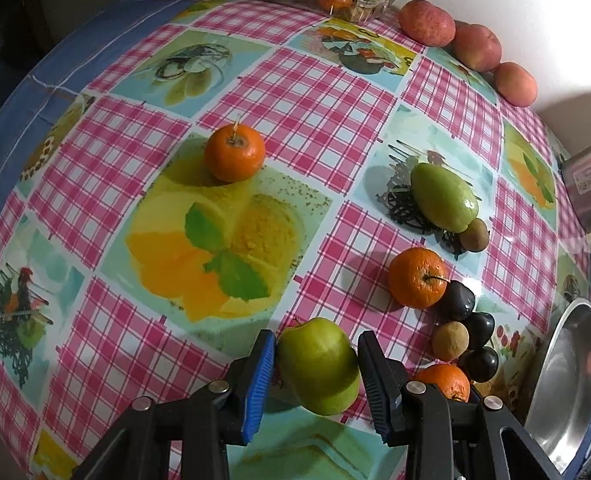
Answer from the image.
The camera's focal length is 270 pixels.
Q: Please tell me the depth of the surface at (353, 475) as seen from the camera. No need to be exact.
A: 12 centimeters
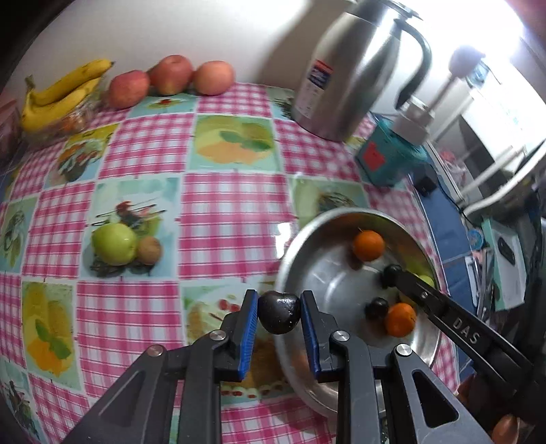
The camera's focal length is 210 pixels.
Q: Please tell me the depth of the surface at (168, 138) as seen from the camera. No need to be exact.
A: 23 centimeters
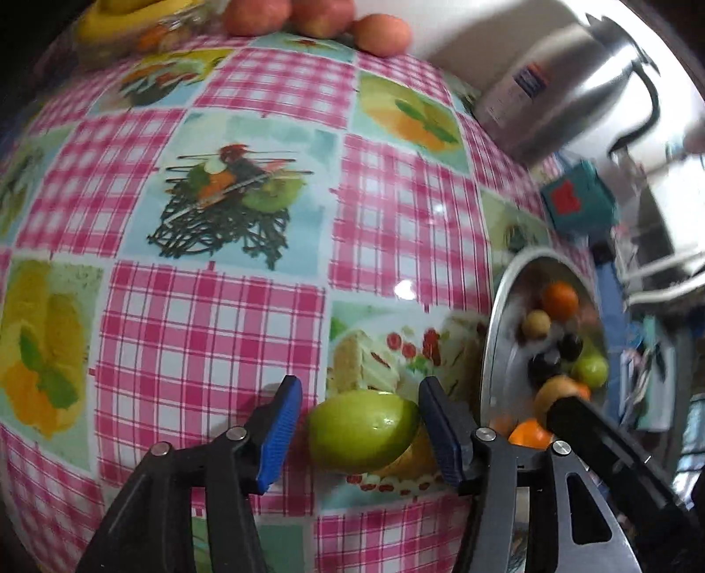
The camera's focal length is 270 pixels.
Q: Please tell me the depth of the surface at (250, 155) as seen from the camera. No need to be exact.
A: 14 centimeters
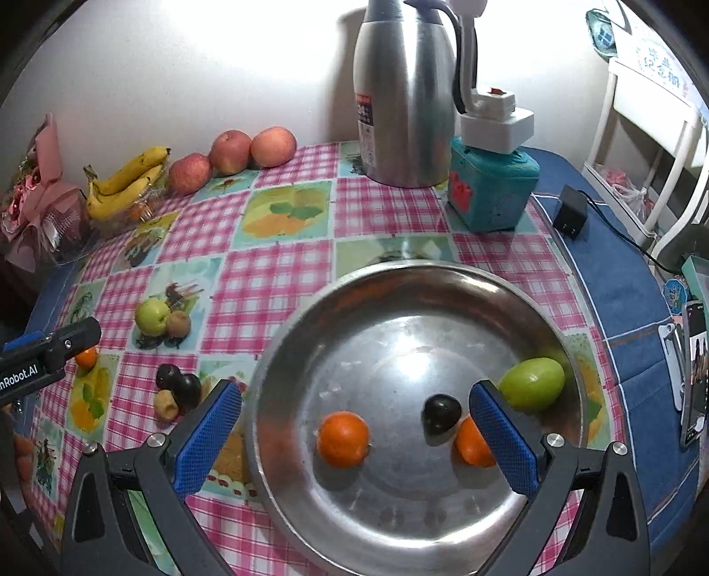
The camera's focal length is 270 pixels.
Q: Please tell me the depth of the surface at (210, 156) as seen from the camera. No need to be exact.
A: 37 centimeters
